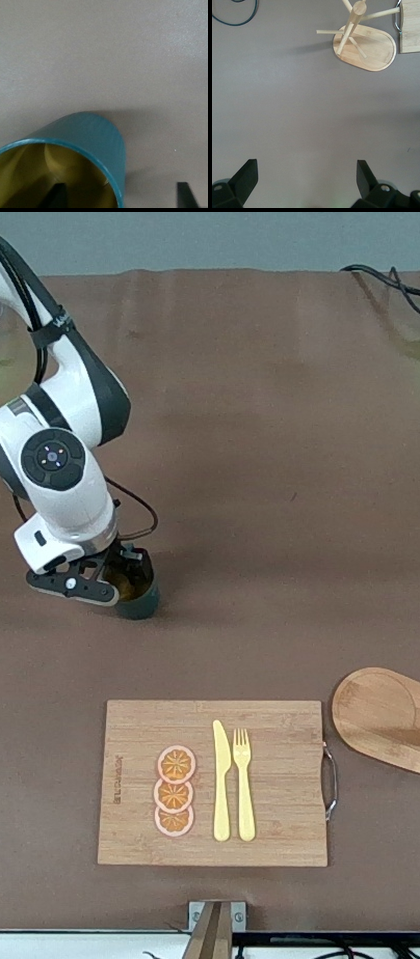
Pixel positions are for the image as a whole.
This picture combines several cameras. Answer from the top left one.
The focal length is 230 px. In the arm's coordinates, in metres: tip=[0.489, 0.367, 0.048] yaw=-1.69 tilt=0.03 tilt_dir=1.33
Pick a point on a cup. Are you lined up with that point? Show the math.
Cup: at (96, 138)
Going straight down, the gripper lands at: (121, 190)
Gap right in the picture: about -0.013 m
Gap up in the picture: about 0.043 m
Picture right, in the arm's axes = (cos(yaw), sin(yaw)) = (cos(-1.69), sin(-1.69)) = (-0.119, -0.993)
Picture up, in the arm's axes = (-sin(yaw), cos(yaw)) = (0.993, -0.119)
Move = gap right * picture right + gap up * picture up = -0.013 * (-0.119, -0.993) + 0.043 * (0.993, -0.119) = (0.044, 0.008) m
Goal = tip + move = (0.489, 0.367) + (0.044, 0.008) = (0.533, 0.375) m
Distance to move = sqrt(0.044^2 + 0.008^2) = 0.045 m
Lined up (within 0.02 m)? 0.045 >= 0.02, so no
